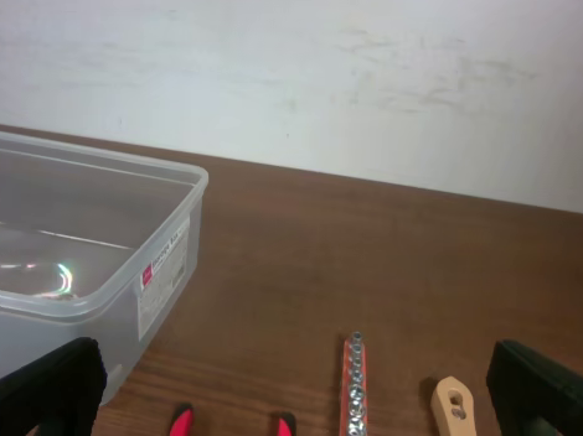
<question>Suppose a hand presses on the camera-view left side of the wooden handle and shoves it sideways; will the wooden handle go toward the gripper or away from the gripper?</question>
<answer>away from the gripper</answer>
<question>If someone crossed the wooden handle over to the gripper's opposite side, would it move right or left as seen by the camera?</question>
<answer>left</answer>
